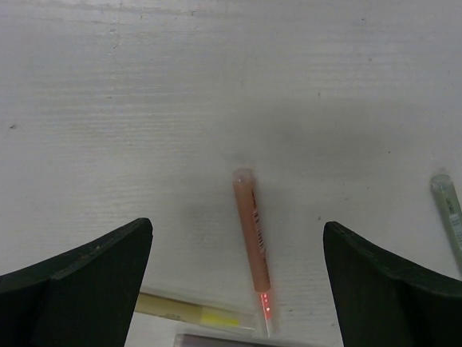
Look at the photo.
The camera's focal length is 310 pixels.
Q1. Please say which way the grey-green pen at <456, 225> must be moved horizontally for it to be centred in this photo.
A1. left

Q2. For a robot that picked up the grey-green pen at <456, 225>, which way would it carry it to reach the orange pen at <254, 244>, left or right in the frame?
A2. left

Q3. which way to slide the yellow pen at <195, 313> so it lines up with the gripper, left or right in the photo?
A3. right

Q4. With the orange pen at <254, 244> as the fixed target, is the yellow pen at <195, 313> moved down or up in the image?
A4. up

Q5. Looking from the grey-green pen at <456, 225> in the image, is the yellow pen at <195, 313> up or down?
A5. down

